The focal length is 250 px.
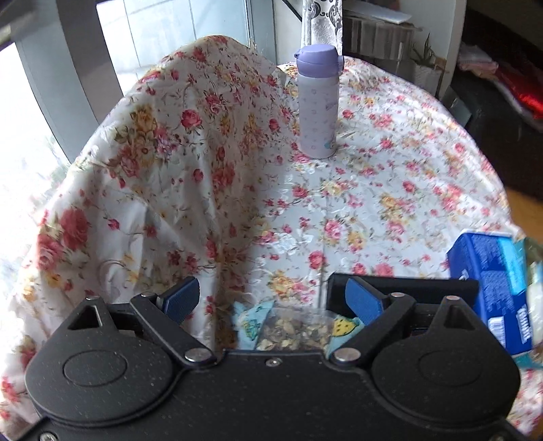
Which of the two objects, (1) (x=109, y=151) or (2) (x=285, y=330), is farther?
(2) (x=285, y=330)

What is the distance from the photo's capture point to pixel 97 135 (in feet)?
0.532

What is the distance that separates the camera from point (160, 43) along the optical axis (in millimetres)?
981

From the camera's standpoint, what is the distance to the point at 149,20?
34.11 inches

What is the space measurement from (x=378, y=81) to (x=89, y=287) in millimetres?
745

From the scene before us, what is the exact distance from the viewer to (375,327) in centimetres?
7.0

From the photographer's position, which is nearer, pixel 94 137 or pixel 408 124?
pixel 94 137

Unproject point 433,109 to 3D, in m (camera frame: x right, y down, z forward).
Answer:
(0.403, -0.282, 0.500)

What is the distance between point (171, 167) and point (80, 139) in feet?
0.705

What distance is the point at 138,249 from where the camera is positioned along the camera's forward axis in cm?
17.0

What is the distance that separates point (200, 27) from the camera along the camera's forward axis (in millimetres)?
990

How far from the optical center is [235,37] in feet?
3.453

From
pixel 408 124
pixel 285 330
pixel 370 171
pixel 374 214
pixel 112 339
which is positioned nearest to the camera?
pixel 112 339

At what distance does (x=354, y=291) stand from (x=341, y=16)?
2.838 ft

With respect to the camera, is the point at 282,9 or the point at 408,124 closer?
the point at 408,124

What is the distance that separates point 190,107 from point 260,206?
0.163 m

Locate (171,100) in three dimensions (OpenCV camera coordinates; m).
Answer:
(-0.101, -0.120, 0.217)

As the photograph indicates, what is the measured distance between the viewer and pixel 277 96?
421 mm

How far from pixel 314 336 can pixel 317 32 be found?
0.970 metres

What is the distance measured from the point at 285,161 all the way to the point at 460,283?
0.306 m

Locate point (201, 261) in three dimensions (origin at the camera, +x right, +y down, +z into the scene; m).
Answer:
(-0.064, 0.035, 0.218)

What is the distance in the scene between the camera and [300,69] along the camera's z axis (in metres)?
0.299

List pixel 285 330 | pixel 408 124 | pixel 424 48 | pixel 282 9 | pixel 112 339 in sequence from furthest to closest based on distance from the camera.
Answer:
pixel 282 9, pixel 424 48, pixel 408 124, pixel 285 330, pixel 112 339
